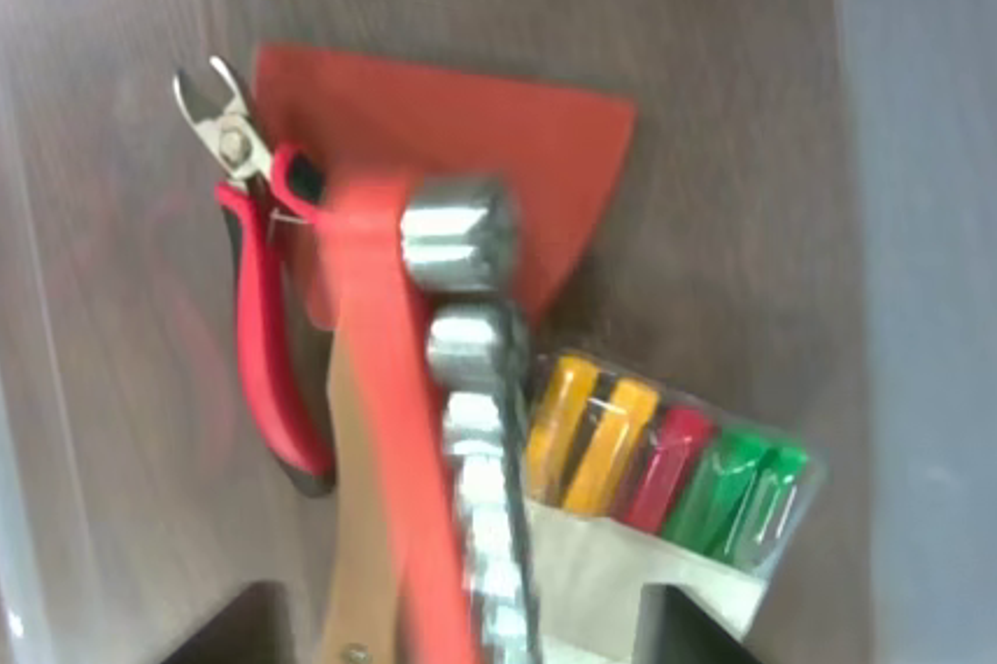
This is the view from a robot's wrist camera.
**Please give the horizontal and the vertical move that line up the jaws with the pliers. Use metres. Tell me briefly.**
Jog 0.045 m left and 0.030 m up.

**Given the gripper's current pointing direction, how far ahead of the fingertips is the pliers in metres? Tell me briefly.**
0.111 m.

